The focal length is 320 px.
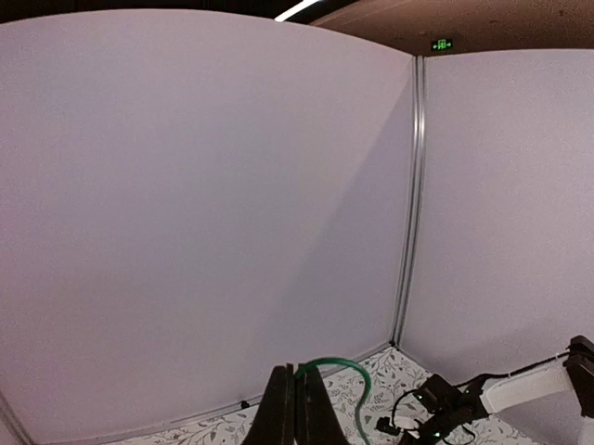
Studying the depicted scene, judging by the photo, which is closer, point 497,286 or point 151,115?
point 151,115

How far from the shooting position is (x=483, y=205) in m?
0.71

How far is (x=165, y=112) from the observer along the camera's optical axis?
1.731ft

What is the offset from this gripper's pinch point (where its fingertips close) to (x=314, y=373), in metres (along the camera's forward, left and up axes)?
(-0.008, -0.006, 0.006)

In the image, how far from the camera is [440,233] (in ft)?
2.79

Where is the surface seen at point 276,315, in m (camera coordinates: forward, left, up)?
(0.759, 0.045, -0.242)

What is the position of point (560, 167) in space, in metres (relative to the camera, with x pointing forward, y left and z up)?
(0.518, -0.583, 0.112)

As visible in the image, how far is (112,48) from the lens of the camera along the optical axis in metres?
0.45

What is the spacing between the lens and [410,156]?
872mm

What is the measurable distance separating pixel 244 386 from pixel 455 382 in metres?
0.65

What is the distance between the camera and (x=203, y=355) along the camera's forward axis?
2.238 feet

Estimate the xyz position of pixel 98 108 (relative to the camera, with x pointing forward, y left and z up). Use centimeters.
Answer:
(46.4, 34.5, 19.3)

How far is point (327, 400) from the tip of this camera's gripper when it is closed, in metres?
0.02

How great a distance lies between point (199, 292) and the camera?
0.64 metres

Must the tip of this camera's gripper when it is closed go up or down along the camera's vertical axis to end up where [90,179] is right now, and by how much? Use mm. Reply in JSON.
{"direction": "up", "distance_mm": 122}

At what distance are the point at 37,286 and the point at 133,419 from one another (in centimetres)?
41.8

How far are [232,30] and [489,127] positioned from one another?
63.7cm

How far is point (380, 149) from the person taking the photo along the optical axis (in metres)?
0.81

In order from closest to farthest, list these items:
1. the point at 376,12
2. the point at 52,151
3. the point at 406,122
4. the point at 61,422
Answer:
the point at 52,151
the point at 61,422
the point at 406,122
the point at 376,12

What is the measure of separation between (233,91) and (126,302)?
0.48 metres

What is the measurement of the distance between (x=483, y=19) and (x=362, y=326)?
271.3 cm

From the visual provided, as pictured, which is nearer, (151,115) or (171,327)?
(151,115)

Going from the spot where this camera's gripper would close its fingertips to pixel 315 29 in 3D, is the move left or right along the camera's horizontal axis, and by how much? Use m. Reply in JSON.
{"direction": "right", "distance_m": 0.047}

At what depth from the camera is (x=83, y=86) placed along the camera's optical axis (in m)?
0.44

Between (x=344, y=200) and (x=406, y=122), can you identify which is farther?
(x=406, y=122)

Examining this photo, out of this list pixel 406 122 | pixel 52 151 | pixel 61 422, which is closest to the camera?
pixel 52 151

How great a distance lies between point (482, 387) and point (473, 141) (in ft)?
1.91
